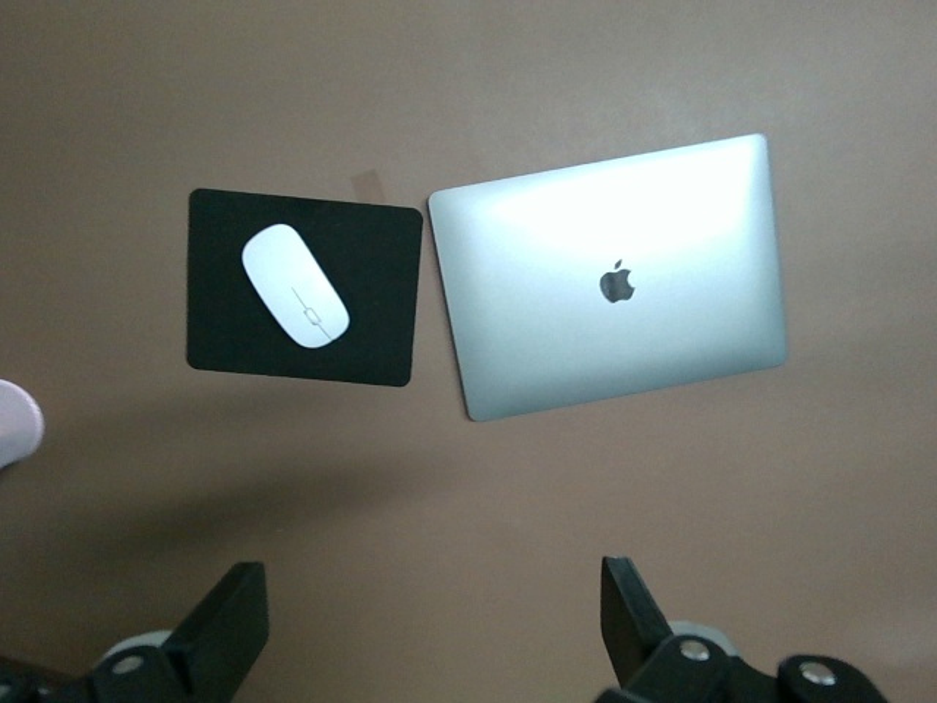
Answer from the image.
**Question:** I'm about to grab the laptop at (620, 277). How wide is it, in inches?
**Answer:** I'd say 8.3in.

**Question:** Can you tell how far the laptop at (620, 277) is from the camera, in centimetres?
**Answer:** The camera is 51.0cm from the laptop at (620, 277).

